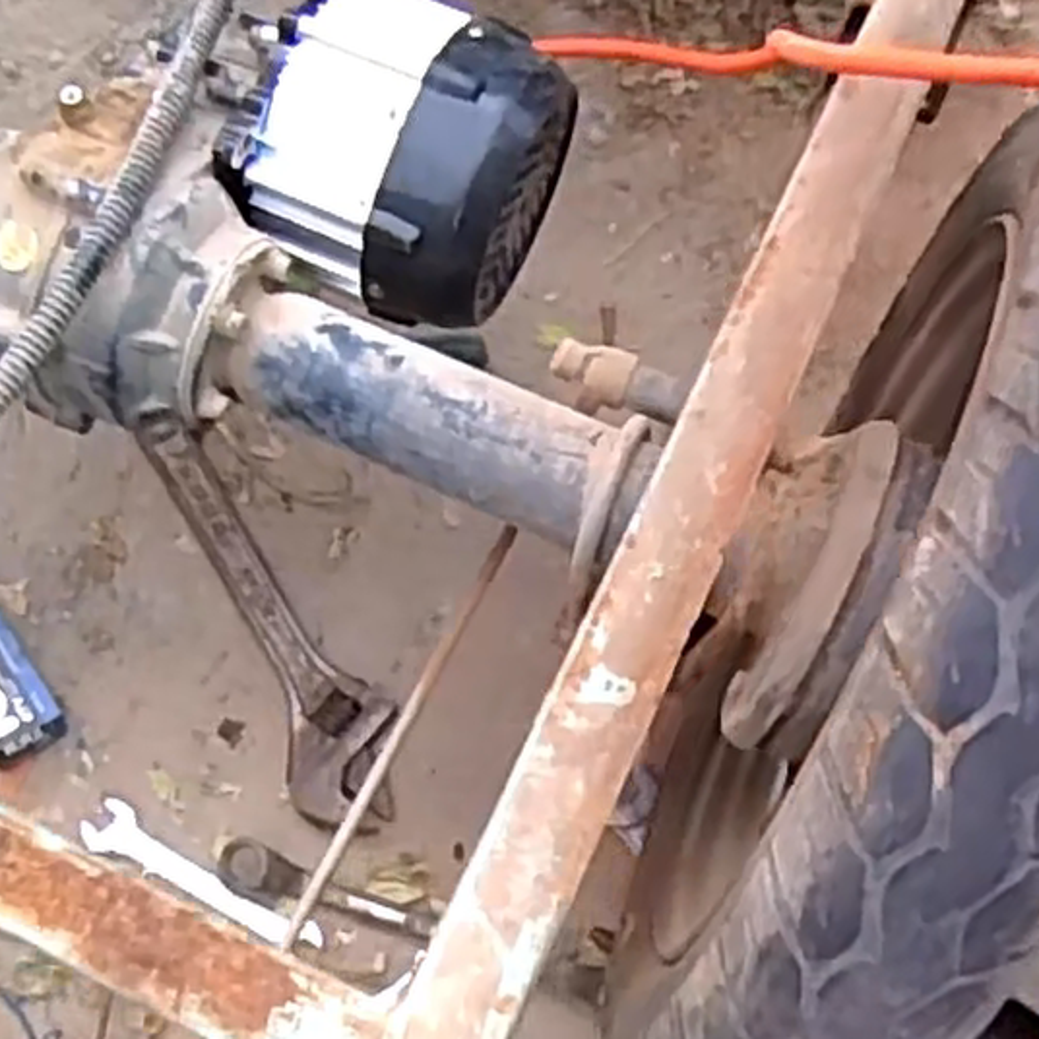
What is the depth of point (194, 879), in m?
0.702
